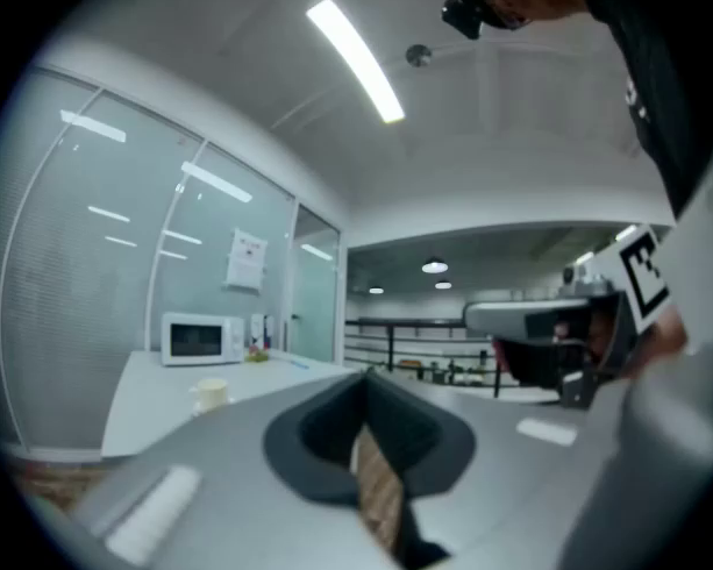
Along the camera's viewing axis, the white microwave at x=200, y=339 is 69.9 centimeters out.
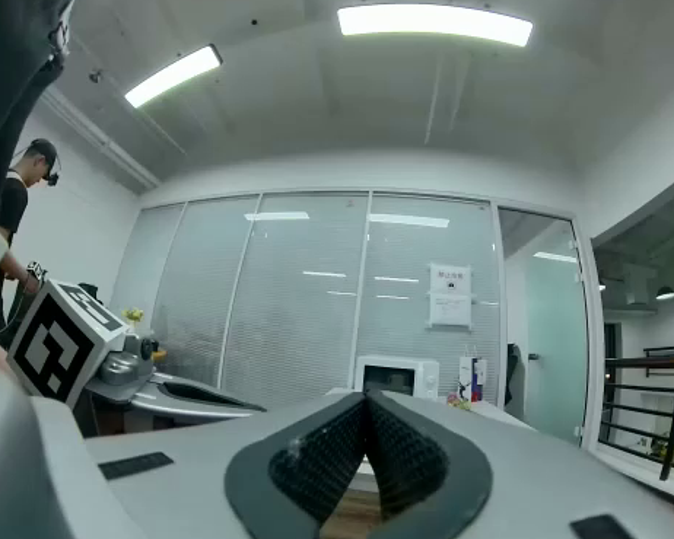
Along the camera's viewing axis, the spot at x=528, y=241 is 154.0 centimeters out.
